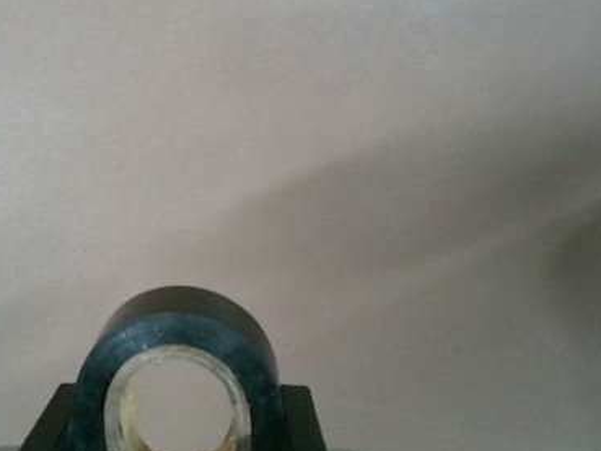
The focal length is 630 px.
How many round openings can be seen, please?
There is one round opening.
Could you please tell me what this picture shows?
It shows a dark, ring-shaped part with a lighter inner lining at the lower left, in front of a mostly plain greyish-beige surface.
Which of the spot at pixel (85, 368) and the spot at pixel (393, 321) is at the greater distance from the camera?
The spot at pixel (393, 321).
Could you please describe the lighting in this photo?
The lighting is dim and uneven, with soft shadows towards the right side.
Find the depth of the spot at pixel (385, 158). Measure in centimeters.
28.1 centimeters.
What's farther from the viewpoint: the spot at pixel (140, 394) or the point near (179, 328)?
The spot at pixel (140, 394).
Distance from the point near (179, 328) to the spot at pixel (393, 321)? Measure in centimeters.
17.7 centimeters.
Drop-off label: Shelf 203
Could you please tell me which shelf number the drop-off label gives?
Shelf 203
